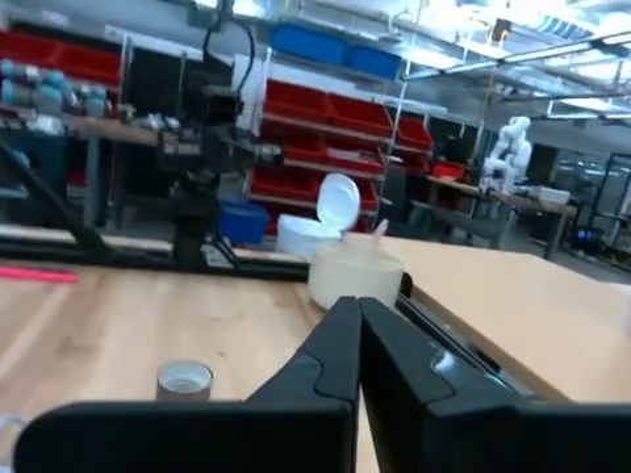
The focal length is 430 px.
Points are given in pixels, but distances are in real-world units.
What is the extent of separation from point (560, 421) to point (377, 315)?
0.06 metres

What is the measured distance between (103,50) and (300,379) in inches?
155.41

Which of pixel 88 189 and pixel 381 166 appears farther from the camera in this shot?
pixel 381 166

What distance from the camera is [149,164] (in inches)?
119.34

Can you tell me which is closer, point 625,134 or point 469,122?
point 469,122

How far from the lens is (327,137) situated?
3.60m

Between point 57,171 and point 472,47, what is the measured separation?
4.40 m

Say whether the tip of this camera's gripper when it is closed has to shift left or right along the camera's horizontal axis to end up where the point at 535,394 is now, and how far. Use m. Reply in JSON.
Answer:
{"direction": "right", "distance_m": 0.280}

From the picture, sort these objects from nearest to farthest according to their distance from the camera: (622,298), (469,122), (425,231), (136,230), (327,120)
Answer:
(622,298) < (136,230) < (327,120) < (425,231) < (469,122)

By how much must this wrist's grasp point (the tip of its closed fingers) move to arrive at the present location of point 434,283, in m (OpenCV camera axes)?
(0.248, 0.083, 0.815)

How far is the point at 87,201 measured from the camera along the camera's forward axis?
8.170 ft

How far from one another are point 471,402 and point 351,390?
16 millimetres

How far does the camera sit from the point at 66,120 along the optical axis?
2.24 m

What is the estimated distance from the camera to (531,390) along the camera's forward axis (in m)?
0.56

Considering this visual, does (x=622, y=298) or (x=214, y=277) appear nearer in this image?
(x=214, y=277)

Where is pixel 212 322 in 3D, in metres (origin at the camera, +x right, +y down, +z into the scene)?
(-0.140, 0.117, 0.575)

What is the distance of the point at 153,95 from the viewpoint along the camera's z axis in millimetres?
3292

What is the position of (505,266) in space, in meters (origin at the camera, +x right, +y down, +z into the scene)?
(0.561, 0.088, 1.246)

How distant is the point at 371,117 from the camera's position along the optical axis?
3666mm

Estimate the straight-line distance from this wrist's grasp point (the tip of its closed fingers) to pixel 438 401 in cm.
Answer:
5.2

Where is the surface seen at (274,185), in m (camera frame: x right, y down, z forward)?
(-0.313, -0.381, 3.218)

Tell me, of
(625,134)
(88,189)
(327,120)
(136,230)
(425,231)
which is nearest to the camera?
(88,189)

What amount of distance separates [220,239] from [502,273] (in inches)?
30.62

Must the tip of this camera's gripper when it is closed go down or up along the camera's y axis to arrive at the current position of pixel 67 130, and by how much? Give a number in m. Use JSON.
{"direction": "up", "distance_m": 0.574}

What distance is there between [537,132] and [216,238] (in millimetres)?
5849

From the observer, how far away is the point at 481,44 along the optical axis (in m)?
4.78

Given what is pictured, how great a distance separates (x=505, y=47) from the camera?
487.3 cm
